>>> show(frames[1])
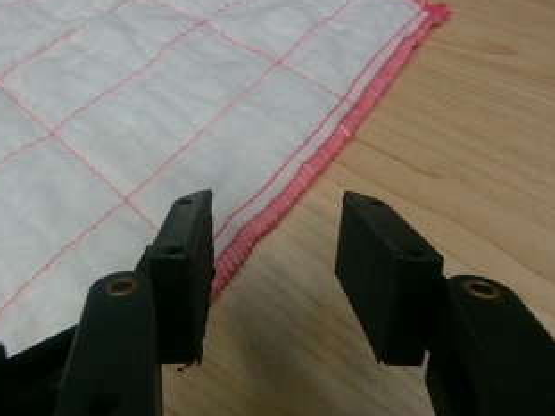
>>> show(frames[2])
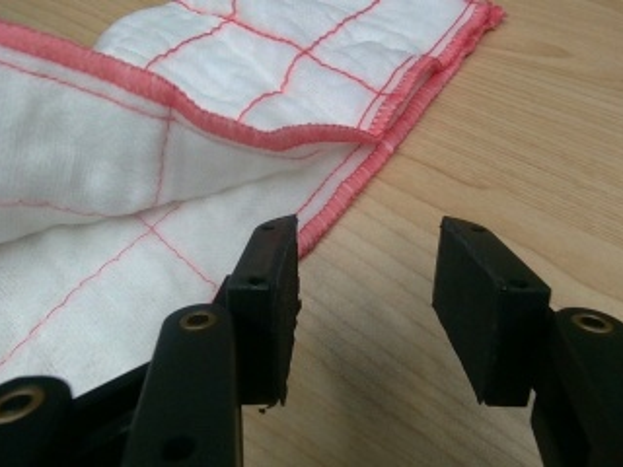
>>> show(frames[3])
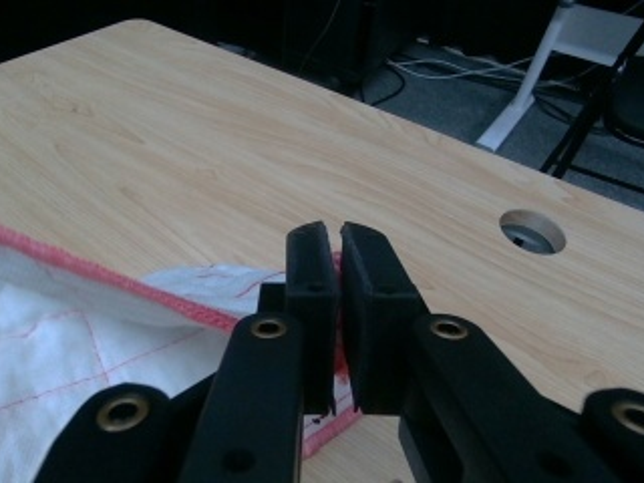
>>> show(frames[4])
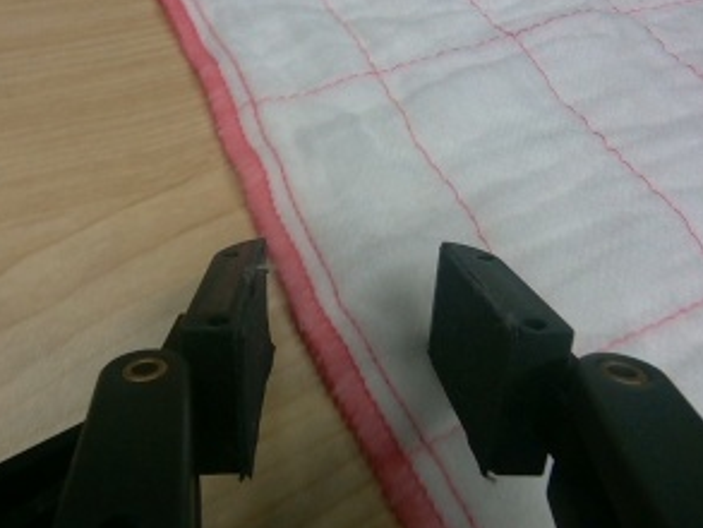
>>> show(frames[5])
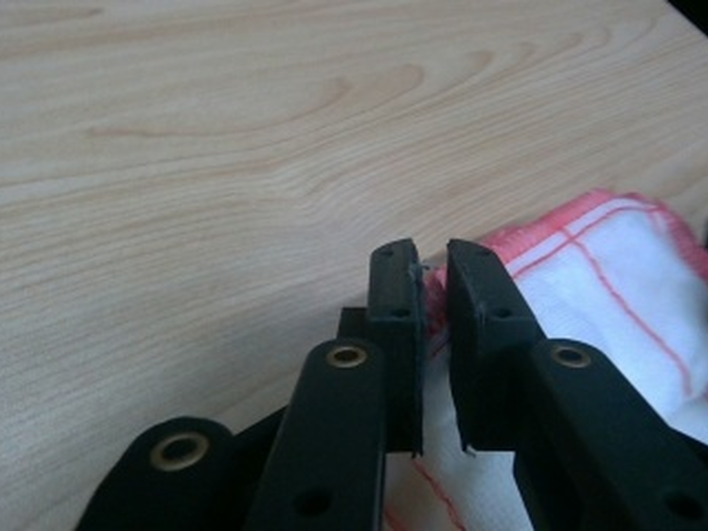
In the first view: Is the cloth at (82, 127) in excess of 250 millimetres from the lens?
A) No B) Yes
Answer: A)
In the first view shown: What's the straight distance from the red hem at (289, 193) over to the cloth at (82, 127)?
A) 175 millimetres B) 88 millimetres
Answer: B)
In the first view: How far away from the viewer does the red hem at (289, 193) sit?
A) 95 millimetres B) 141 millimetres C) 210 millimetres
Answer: B)
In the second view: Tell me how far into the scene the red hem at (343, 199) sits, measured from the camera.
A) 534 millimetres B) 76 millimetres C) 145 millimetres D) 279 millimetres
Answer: C)
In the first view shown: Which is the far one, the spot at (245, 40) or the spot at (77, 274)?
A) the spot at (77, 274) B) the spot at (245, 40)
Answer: B)
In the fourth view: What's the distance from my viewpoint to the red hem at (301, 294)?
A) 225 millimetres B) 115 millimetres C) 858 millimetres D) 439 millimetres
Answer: B)
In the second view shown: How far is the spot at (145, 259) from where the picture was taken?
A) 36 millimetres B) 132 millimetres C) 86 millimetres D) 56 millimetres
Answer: B)
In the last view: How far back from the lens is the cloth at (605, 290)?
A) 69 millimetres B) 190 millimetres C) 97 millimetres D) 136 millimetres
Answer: D)
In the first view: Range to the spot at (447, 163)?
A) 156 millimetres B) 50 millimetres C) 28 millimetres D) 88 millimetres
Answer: A)
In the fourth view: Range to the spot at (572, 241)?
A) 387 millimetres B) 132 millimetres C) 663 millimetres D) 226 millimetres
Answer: B)
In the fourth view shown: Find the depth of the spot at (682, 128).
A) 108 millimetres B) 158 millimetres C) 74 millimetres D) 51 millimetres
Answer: B)
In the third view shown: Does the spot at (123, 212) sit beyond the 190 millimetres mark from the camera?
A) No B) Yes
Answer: B)
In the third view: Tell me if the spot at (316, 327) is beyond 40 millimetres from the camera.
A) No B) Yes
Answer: B)
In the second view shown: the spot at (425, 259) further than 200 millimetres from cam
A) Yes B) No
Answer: B)
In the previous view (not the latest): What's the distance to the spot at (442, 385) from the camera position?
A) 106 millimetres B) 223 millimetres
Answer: A)
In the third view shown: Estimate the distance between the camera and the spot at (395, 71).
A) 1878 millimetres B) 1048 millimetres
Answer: A)
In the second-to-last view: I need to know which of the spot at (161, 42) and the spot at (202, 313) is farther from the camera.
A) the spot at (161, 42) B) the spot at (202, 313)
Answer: A)
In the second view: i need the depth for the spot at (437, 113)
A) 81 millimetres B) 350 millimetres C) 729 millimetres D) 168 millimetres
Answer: D)
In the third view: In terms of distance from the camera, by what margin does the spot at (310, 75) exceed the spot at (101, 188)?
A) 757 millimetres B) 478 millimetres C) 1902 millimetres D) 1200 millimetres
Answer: D)
